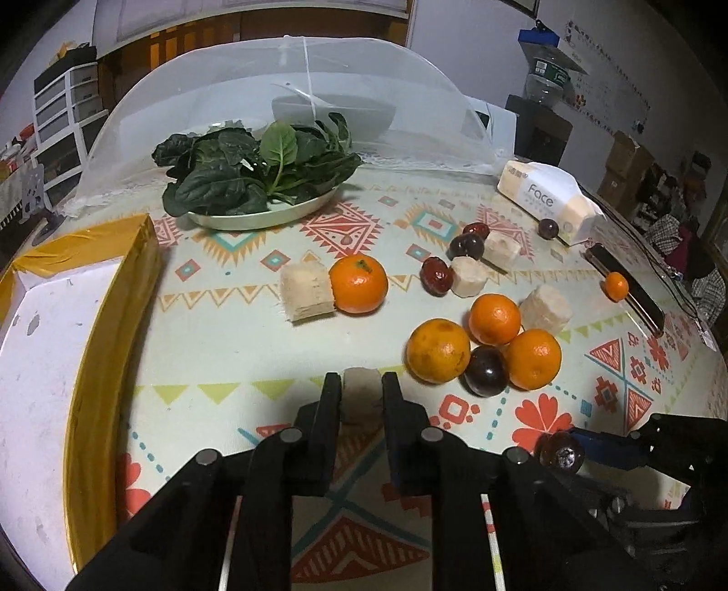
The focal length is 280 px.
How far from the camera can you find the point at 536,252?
26.1cm

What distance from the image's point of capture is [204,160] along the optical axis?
0.209 meters

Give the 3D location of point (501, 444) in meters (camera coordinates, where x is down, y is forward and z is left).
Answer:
(0.075, 0.127, -0.077)

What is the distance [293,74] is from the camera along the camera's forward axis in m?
0.329

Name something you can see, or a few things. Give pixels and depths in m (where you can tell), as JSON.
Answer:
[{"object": "tissue pack", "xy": [546, 200], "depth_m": 0.287}, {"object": "yellow-edged box", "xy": [136, 254], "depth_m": 0.139}, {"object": "dark strip", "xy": [641, 298]}, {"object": "mesh food cover", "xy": [291, 91]}, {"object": "pale banana chunk", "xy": [361, 402], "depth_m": 0.116}]

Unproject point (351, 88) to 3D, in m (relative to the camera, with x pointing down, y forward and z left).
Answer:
(-0.352, 0.346, 0.016)

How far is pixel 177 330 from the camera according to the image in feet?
0.493

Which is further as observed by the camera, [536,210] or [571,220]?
[536,210]

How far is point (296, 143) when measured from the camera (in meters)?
0.213

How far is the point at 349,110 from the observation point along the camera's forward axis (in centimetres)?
28.1

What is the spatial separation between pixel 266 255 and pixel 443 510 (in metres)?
0.199

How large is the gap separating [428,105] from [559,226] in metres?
0.259

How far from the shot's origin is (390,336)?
0.552ft

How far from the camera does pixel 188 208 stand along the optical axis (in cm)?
19.4

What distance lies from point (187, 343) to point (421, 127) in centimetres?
39.5

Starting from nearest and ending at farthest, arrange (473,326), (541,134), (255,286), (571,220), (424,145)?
(473,326) < (255,286) < (571,220) < (424,145) < (541,134)

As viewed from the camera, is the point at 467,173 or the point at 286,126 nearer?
the point at 286,126

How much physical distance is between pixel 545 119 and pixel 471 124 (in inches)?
50.16
